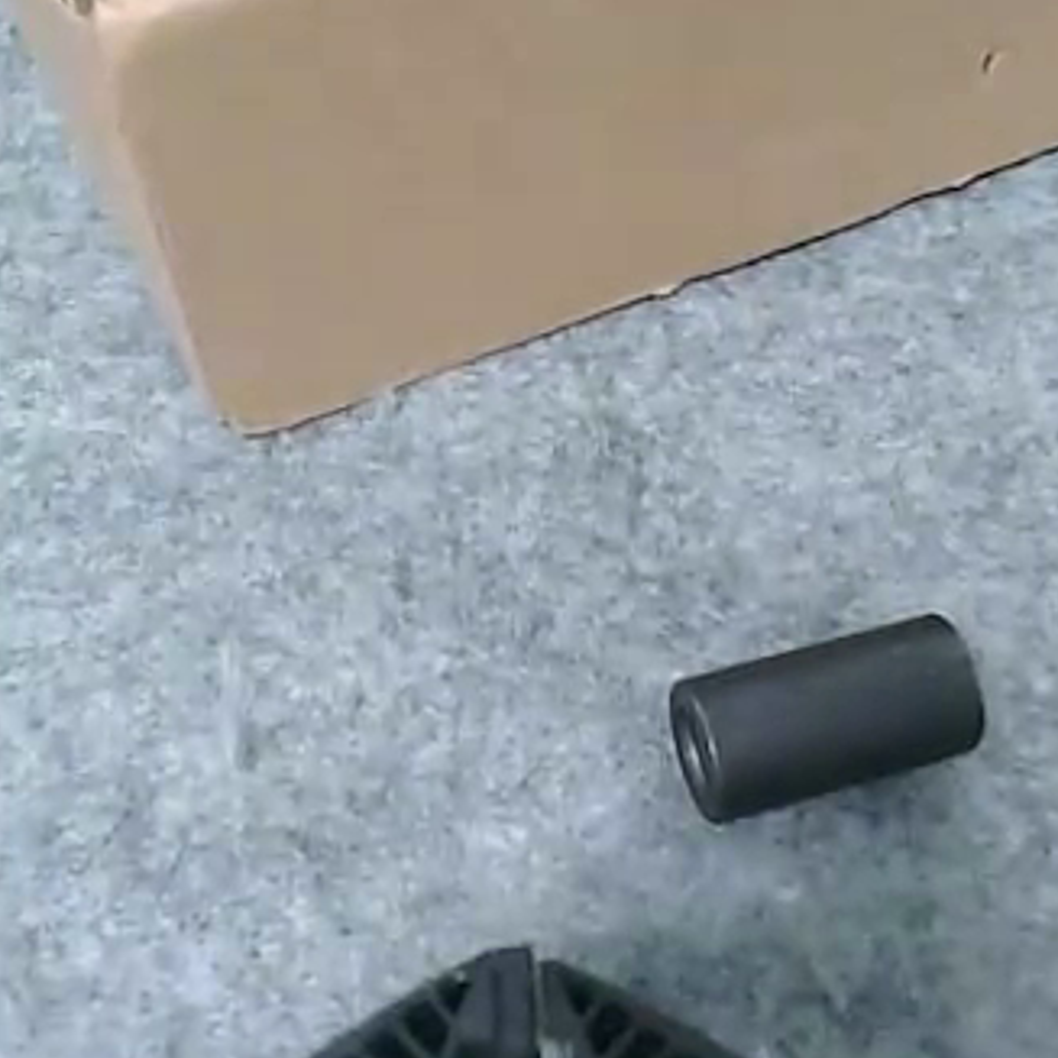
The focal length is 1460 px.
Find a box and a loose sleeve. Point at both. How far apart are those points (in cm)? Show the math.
Box: at (661, 124), depth ≈ 18.8 cm
Loose sleeve: at (823, 713), depth ≈ 16.9 cm
Difference in the image plane ≈ 7.8 cm
Depth difference = 18.8 - 16.9 = 1.9 cm
Total distance = √(difference in the image plane² + depth difference²) = √(7.8² + 1.9²) = 8.0 cm
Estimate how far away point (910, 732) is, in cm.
17.2
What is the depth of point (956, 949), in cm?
17.4
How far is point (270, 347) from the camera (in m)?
0.191
